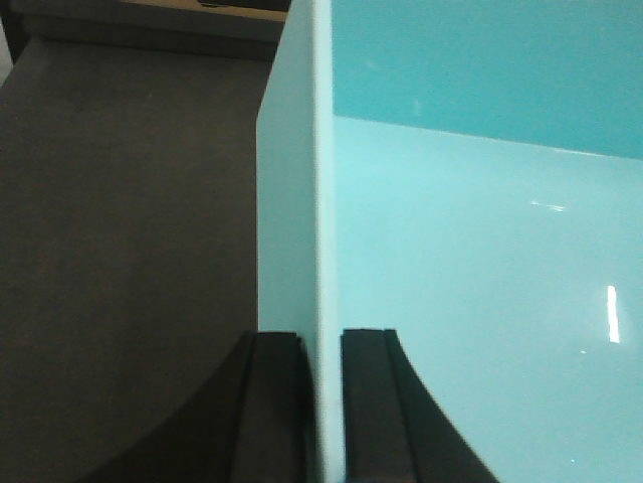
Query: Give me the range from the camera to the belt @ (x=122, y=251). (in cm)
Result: 54.7 cm
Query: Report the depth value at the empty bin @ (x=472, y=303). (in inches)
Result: 8.8 in
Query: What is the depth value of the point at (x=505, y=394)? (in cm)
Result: 21.3 cm
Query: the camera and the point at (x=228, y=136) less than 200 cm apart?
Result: yes
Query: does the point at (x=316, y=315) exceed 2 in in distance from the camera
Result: yes
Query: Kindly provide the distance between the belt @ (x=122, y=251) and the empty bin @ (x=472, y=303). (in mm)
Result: 427 mm
